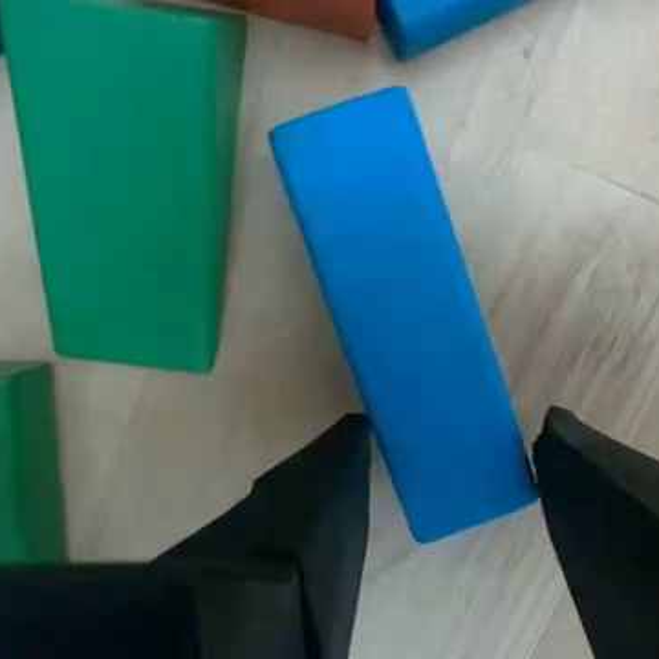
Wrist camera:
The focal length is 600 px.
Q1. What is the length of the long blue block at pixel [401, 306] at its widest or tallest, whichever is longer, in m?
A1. 0.074 m.

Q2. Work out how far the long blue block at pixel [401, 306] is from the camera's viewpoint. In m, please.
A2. 0.097 m.

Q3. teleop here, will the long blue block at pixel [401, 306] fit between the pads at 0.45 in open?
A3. No.

